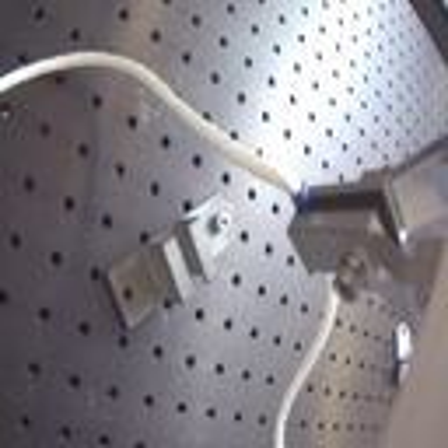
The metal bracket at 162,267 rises 0.029m from the tabletop.
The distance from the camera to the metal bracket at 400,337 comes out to 0.390m.
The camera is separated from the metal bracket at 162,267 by 0.206m.
